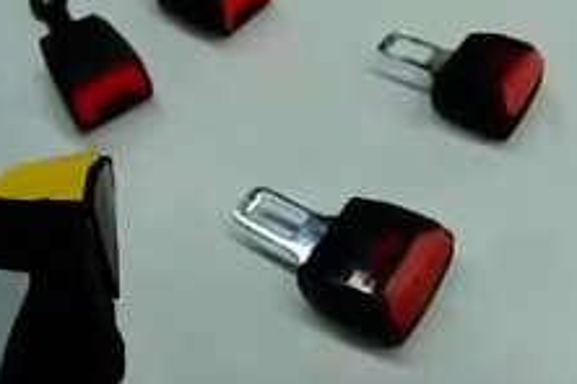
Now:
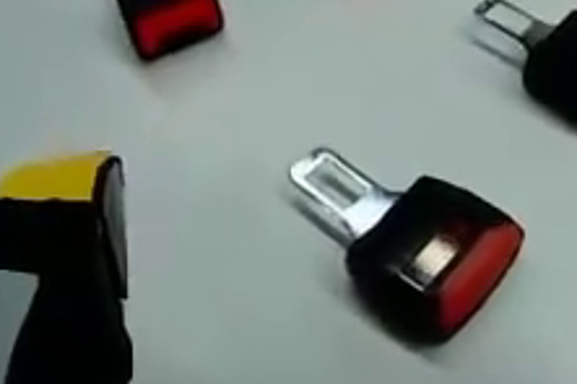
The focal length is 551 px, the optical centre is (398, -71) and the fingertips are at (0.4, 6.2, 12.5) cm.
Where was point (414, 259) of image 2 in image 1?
[359, 271]
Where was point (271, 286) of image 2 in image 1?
[232, 314]
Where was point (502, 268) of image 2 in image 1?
[441, 270]
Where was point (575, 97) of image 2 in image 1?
[482, 111]
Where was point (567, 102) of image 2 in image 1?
[475, 117]
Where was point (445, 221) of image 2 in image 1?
[381, 235]
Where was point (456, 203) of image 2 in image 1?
[387, 217]
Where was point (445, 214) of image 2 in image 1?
[379, 228]
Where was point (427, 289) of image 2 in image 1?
[375, 294]
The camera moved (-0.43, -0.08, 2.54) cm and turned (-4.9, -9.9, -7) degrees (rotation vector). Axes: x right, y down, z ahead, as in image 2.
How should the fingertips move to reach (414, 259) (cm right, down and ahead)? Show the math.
In image 1: (359, 271)
Lens distortion: too large to triangulate
Depth: about 16.0 cm
Right of the camera: about 0.6 cm
Down from the camera: about 11.0 cm
Offset = (right, down, depth) - fingertips = (0.6, 11.0, 16.0) - (0.4, 6.2, 12.5) = (0.2, 4.8, 3.5) cm
Would the fingertips close on that exact spot? no
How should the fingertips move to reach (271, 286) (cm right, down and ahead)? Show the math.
In image 1: (232, 314)
Lens distortion: too large to triangulate
Depth: about 17.2 cm
Right of the camera: about -4.8 cm
Down from the camera: about 13.5 cm
Offset = (right, down, depth) - fingertips = (-4.8, 13.5, 17.2) - (0.4, 6.2, 12.5) = (-5.2, 7.3, 4.7) cm
Would the fingertips close on that exact spot? no
